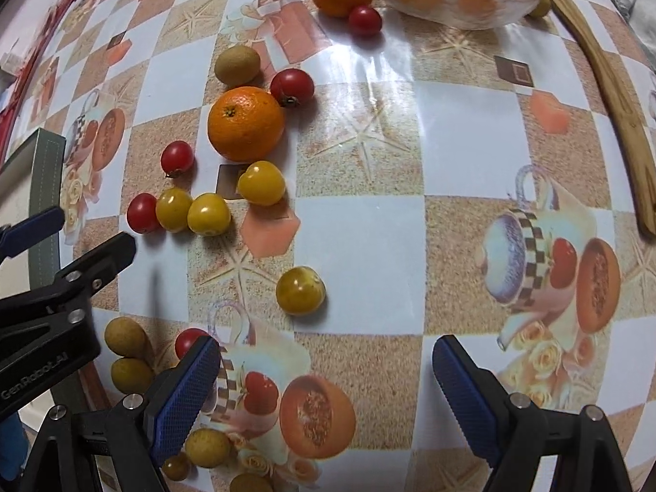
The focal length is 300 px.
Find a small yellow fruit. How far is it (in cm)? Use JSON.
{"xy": [260, 185], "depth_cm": 13.2}
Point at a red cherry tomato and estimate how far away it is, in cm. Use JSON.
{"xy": [293, 84], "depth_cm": 12.7}
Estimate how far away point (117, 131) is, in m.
0.171
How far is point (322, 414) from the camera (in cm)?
14.1
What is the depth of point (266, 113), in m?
0.123
